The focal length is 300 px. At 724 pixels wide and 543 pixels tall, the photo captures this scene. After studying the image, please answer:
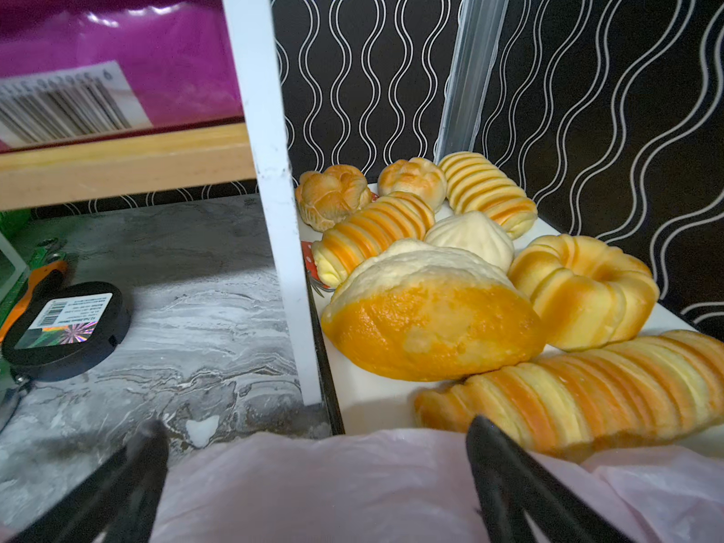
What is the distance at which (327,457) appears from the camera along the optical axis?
12.8 centimetres

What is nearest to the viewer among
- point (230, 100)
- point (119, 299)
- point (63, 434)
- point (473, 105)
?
point (230, 100)

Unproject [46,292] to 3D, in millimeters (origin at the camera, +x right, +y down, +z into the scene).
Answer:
(-292, 18, 242)

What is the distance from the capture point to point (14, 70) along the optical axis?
2.69 inches

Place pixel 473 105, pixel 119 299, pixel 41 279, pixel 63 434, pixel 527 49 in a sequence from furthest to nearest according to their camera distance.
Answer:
pixel 473 105 > pixel 527 49 > pixel 41 279 > pixel 119 299 > pixel 63 434

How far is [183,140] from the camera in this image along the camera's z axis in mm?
97

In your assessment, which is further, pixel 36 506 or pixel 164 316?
pixel 164 316

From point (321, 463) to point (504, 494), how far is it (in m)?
0.068

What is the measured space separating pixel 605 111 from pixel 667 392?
21.5 centimetres

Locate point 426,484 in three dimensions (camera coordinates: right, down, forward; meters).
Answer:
(0.022, 0.073, 0.117)

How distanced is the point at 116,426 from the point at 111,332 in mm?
68

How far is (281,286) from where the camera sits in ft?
0.428

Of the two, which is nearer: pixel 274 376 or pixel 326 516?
pixel 326 516

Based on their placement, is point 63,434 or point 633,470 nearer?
point 633,470

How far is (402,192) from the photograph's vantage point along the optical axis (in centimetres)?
33.1

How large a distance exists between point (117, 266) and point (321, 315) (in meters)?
0.230

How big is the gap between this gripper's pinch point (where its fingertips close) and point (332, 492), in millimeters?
34

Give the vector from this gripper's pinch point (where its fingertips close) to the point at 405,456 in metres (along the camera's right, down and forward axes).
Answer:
(0.031, 0.021, 0.033)

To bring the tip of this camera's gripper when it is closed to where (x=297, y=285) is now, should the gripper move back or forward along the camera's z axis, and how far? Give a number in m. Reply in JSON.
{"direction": "forward", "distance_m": 0.038}

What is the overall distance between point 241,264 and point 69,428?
17.5 centimetres

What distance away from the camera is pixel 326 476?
11.9cm

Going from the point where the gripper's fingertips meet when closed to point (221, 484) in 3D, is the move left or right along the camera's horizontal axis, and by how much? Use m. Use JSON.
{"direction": "left", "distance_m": 0.041}

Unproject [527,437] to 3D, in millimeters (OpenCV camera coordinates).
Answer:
(82, 79, 171)

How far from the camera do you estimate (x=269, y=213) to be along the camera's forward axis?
4.16 inches

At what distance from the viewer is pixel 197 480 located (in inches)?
4.55

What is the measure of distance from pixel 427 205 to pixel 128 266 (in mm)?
325

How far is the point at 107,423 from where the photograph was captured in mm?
180
